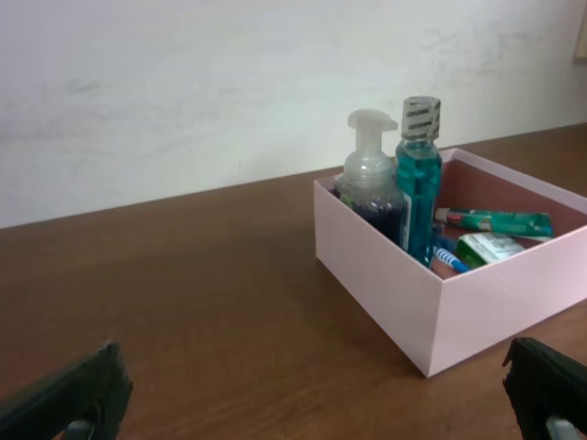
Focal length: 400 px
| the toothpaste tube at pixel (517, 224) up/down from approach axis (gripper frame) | 4.3 inches down |
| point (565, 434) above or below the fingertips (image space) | below |
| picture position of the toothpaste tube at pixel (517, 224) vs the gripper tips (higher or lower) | higher |
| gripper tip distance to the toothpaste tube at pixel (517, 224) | 14.6 inches |
